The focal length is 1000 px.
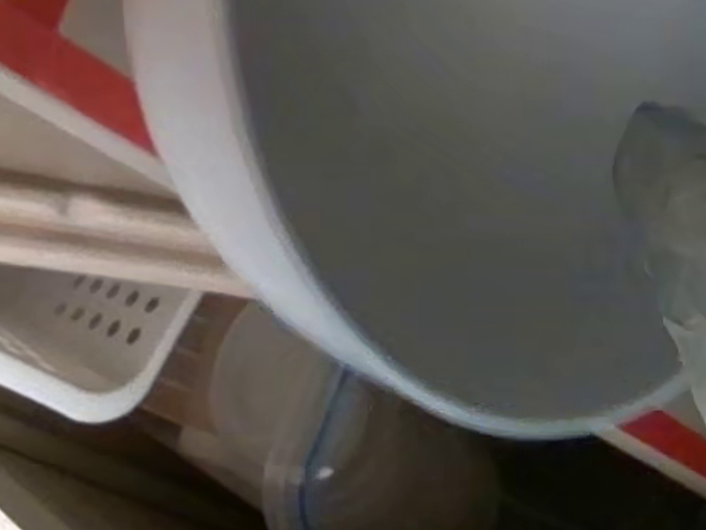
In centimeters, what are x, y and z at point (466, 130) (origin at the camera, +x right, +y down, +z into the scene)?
(1.8, -2.2, 16.5)

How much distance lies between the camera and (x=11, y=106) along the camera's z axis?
0.233 meters

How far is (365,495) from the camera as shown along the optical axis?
480 millimetres

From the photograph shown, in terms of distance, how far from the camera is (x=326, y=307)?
107mm

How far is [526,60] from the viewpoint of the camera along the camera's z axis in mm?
165

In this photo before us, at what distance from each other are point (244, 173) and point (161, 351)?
1.060 feet

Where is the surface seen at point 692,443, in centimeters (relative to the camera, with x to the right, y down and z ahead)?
(8.2, 4.3, 26.8)

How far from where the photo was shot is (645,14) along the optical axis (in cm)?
16.5

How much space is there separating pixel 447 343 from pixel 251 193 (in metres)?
0.046

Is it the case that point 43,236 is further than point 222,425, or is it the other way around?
point 222,425

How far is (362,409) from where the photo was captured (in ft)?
1.550

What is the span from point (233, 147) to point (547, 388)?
0.060 meters

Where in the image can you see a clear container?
[374, 500]

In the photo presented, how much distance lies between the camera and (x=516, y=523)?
0.548 m

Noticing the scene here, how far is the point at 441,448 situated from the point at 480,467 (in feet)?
0.102

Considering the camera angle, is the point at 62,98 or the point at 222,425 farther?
the point at 222,425

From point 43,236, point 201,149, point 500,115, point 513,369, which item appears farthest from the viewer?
point 43,236

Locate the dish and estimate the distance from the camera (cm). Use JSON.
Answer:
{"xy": [496, 26], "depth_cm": 16.4}

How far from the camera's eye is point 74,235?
25.2 cm
